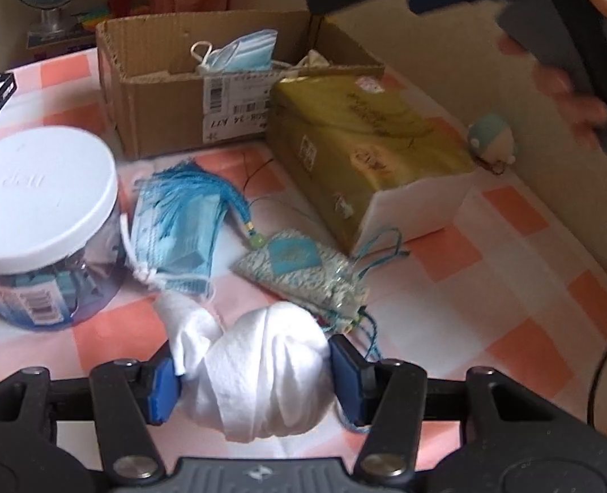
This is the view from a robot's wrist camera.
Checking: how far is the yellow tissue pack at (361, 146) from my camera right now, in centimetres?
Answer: Around 26 cm.
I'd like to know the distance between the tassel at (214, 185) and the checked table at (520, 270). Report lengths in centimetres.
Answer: I get 24 cm.
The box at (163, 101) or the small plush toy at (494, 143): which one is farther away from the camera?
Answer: The small plush toy is the farther one.
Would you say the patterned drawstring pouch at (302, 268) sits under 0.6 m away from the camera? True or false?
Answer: true
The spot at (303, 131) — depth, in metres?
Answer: It's 0.28 m away.
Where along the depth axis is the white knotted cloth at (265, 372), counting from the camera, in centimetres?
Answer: It's about 12 cm away.
